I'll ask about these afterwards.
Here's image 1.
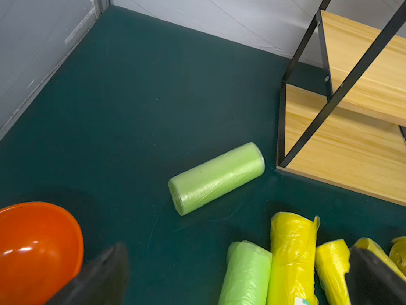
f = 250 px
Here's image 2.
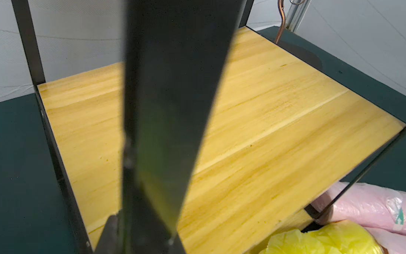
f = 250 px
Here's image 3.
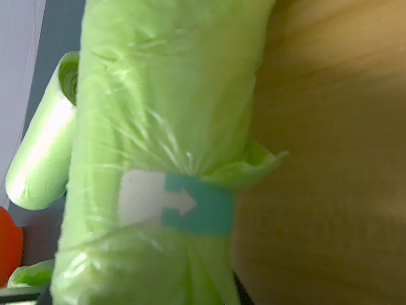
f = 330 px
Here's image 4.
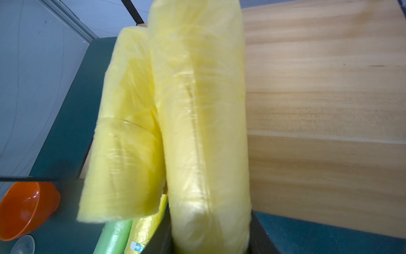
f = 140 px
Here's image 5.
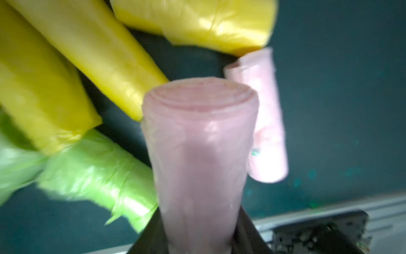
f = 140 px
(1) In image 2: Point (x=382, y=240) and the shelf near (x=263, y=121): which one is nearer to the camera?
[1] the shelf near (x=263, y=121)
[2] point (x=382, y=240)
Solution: [1] the shelf near (x=263, y=121)
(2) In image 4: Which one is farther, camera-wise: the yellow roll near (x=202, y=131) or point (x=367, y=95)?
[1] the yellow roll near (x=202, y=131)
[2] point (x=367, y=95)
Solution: [2] point (x=367, y=95)
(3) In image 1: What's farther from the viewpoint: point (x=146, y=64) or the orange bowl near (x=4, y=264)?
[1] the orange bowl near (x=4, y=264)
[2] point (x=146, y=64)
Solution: [2] point (x=146, y=64)
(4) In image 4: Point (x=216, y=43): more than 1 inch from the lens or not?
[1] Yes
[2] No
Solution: [1] Yes
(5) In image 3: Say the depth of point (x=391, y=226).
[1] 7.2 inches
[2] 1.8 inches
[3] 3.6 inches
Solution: [3] 3.6 inches
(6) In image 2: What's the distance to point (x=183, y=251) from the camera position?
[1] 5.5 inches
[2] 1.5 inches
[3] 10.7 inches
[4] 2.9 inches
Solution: [4] 2.9 inches
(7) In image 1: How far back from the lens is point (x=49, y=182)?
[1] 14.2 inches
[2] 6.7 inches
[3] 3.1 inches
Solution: [1] 14.2 inches
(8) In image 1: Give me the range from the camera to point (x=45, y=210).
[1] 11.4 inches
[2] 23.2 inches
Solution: [1] 11.4 inches
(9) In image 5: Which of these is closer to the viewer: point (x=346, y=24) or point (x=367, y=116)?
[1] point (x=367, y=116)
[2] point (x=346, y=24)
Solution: [2] point (x=346, y=24)
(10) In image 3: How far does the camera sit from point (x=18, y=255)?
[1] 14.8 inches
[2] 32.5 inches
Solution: [1] 14.8 inches
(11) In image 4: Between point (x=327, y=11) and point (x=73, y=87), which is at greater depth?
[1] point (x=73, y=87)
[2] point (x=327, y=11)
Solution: [1] point (x=73, y=87)
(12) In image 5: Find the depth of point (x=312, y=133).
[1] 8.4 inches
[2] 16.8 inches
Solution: [1] 8.4 inches
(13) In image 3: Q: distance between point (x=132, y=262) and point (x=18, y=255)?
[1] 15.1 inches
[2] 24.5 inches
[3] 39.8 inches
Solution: [1] 15.1 inches
